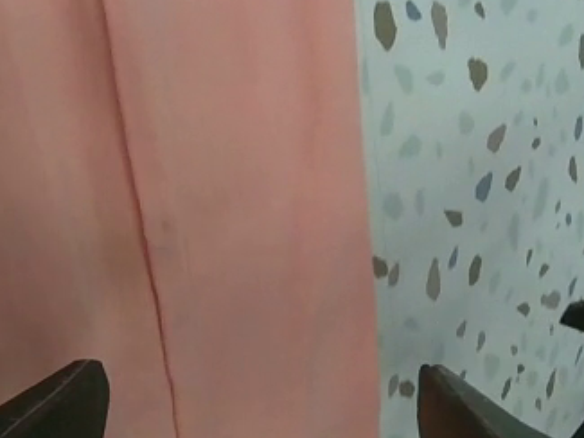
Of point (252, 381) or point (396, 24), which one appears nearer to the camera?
point (252, 381)

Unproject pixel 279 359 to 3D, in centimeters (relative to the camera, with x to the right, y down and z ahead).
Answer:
(-0.5, 5.1, 25.2)

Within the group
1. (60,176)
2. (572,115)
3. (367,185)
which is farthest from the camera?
(572,115)

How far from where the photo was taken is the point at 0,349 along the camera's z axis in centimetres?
17.6

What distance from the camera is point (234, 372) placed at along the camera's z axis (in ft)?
0.77

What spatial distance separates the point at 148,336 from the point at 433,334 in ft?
0.55

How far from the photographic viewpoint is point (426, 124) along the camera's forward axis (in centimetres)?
30.8

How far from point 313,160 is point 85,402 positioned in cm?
14.4

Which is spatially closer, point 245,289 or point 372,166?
point 245,289

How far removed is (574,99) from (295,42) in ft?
0.81

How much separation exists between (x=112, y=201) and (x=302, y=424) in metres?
0.12

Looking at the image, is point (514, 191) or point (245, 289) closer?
point (245, 289)

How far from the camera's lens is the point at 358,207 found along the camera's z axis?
276 mm

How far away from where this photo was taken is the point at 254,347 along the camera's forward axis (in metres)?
0.24

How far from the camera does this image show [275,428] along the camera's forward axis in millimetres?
254

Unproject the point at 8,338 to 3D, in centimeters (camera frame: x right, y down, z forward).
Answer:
(-7.2, 3.0, 17.7)

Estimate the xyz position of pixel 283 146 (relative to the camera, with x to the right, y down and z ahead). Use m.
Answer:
(-0.003, -0.025, 0.243)

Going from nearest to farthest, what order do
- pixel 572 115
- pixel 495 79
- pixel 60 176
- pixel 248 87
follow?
pixel 60 176 → pixel 248 87 → pixel 495 79 → pixel 572 115

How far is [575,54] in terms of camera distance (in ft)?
1.37

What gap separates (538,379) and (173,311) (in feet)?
0.98

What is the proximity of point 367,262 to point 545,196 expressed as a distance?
0.565ft

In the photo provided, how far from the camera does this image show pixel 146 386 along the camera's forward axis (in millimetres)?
208

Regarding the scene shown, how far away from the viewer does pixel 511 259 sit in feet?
1.26
